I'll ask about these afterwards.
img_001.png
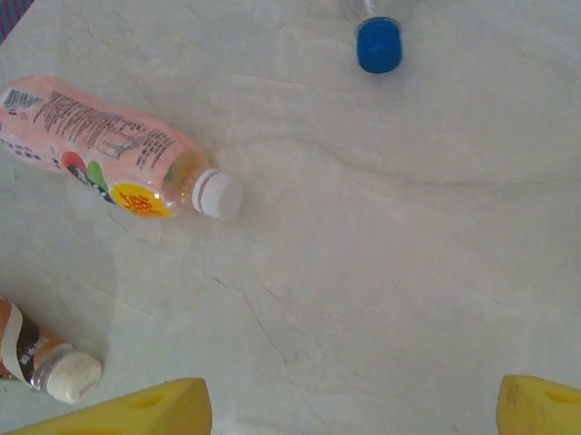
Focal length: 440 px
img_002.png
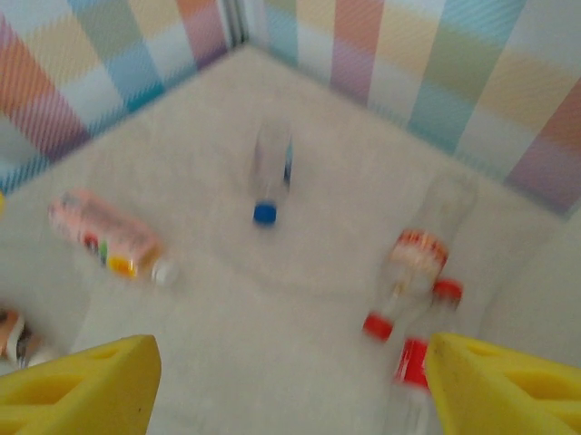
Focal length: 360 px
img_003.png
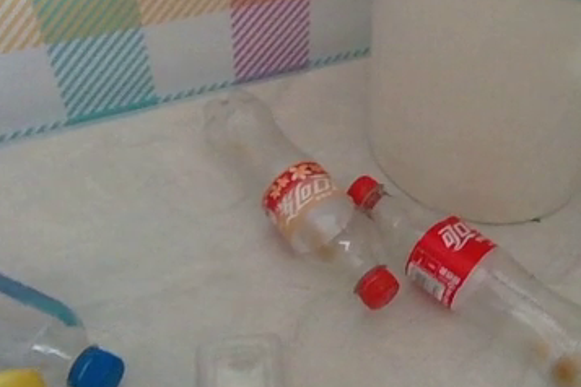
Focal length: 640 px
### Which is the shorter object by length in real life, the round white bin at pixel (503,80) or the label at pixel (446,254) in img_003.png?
the label

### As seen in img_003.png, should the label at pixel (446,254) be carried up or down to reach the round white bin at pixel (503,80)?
up

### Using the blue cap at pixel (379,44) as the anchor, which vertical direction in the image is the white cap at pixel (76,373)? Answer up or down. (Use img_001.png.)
down

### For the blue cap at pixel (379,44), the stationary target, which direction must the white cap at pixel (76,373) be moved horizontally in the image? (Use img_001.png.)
right

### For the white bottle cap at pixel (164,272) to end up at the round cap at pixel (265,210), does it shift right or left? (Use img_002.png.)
right

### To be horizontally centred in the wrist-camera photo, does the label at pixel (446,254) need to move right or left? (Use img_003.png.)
left

